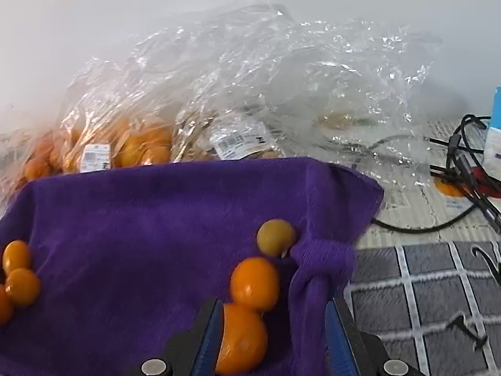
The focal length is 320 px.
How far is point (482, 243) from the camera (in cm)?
22.0
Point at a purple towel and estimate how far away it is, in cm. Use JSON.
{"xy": [132, 247], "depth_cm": 25.8}
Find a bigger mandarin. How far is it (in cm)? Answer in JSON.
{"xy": [255, 280], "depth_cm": 19.2}
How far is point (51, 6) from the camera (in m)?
0.287
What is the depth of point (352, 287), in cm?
21.6
